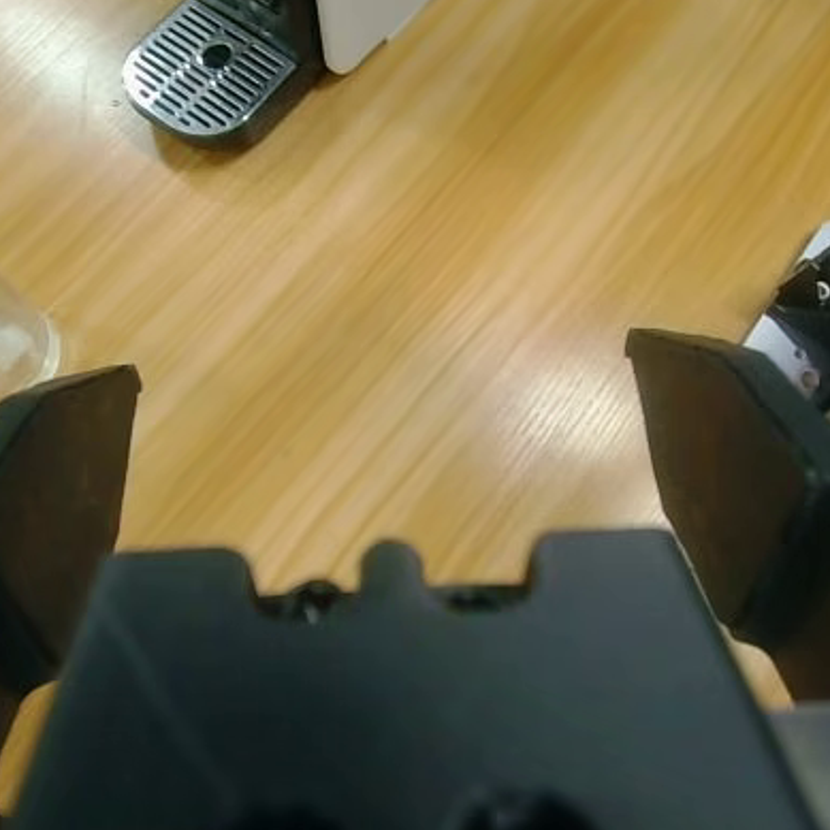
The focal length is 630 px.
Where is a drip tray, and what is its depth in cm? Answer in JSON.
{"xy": [201, 75], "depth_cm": 35.5}
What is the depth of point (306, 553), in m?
0.308
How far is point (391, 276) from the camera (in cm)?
34.8
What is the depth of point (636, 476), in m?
0.316
